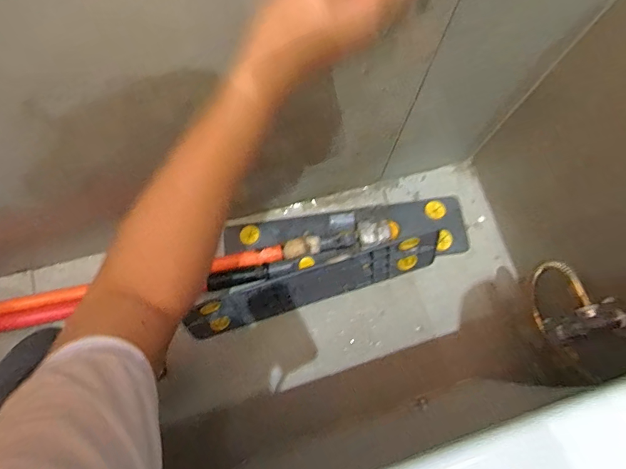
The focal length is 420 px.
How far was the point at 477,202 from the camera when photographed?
27.87 inches

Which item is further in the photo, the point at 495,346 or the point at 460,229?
the point at 460,229

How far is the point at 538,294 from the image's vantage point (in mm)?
546

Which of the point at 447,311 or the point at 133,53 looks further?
the point at 447,311

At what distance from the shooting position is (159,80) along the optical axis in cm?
32.8

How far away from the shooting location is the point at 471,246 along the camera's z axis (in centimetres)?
68.5

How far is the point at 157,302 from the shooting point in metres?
0.318

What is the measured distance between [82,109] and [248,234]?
36.9 centimetres

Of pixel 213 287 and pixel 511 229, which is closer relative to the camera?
pixel 213 287

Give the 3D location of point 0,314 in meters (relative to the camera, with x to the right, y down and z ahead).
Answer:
(-0.474, 0.123, 0.608)

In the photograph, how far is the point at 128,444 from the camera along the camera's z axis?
8.94 inches

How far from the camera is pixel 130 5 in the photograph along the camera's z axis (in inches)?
10.19

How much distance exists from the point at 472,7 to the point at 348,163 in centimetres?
27.1

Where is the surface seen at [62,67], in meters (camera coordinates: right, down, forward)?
(-0.178, -0.119, 0.287)

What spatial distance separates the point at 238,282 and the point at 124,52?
38.3cm

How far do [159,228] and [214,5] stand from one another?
160 millimetres

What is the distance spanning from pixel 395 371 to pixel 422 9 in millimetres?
520

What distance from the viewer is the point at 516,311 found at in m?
0.668

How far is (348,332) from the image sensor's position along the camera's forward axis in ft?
2.145

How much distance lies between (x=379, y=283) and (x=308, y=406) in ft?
0.761

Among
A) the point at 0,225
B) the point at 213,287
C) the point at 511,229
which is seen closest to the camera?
the point at 0,225

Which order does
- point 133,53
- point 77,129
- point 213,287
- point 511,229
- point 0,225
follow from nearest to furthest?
1. point 133,53
2. point 77,129
3. point 0,225
4. point 213,287
5. point 511,229

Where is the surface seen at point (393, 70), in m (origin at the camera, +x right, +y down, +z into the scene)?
(0.078, -0.160, 0.412)
